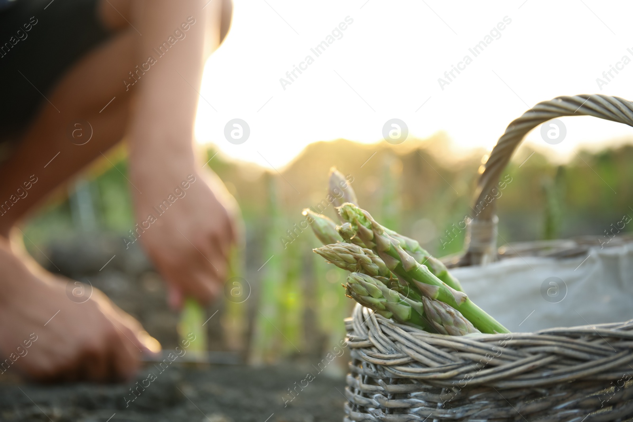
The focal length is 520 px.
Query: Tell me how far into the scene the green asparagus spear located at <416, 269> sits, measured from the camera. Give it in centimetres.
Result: 31.9 cm
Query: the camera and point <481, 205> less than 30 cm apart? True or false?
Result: false
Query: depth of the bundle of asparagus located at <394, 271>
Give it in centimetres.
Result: 33.5 cm
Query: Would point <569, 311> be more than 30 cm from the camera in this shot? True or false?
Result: true
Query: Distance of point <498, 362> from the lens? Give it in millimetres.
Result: 293 mm
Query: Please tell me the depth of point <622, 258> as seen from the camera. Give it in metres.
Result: 0.460 m
